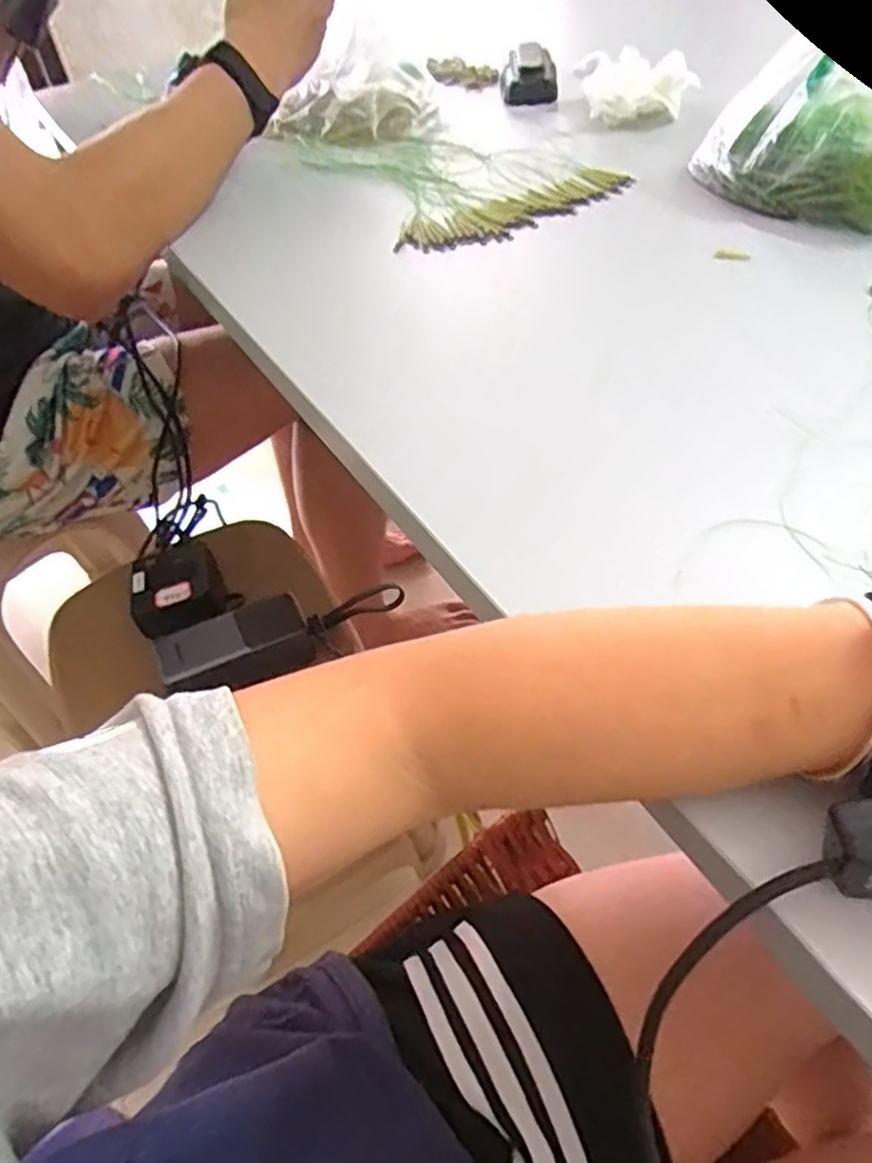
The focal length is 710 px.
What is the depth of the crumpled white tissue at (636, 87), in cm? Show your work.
Opposite edges: (581, 91), (699, 80)
Real span ≈ 10.6 cm
Span in the image = sqrt((699 - 581)^2 + (91 - 80)^2) = 119 px
Depth = focal length * real span / span in the image = 710 * 10.6 / 119 = 63.2 cm
